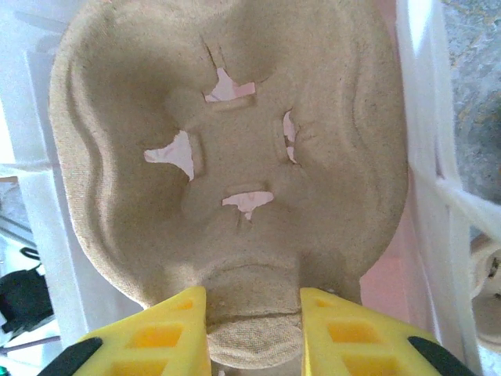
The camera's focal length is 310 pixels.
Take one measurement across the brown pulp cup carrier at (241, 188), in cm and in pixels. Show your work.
True span ≈ 9.4 cm
Edges: (66, 188), (407, 188)
Span in pixels = 407 − 66 = 341 px
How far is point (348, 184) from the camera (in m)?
0.091
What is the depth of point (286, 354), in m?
0.089
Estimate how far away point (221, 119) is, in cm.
11.4
